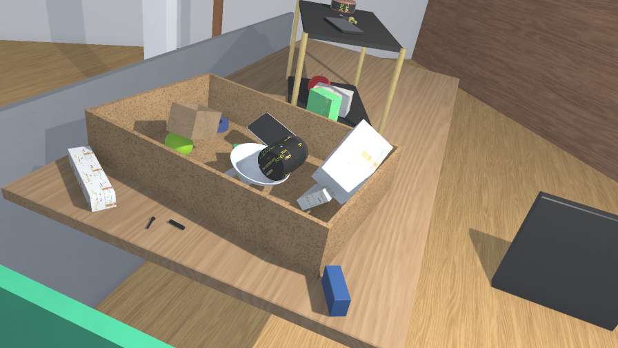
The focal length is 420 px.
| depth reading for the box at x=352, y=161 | 892 millimeters |
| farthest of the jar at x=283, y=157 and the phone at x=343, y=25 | the phone |
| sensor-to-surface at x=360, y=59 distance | 1614 millimeters |
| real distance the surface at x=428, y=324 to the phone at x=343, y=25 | 1101 millimeters |
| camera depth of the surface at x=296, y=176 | 1047 millimeters |
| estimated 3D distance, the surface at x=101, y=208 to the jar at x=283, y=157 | 366 millimeters |
